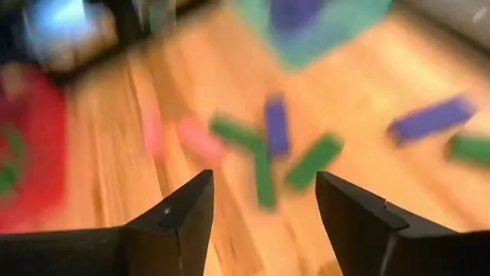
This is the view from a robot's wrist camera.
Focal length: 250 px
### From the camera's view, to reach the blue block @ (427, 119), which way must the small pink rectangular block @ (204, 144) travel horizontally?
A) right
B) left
A

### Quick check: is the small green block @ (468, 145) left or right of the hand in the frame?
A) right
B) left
A

